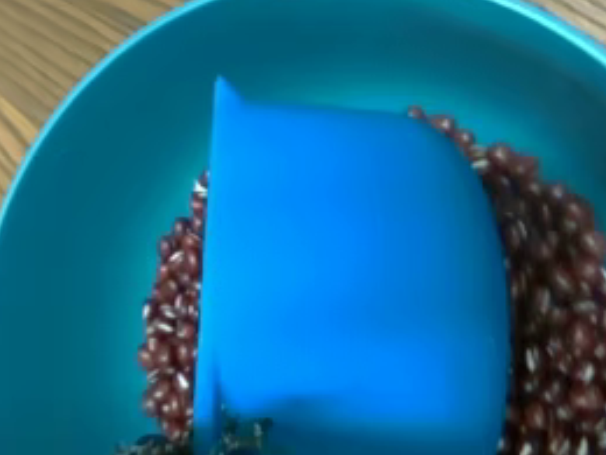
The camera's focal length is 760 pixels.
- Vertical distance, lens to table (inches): 9.8
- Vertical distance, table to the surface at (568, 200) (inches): 1.9
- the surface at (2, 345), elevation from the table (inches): 3.8
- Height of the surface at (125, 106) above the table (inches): 3.6
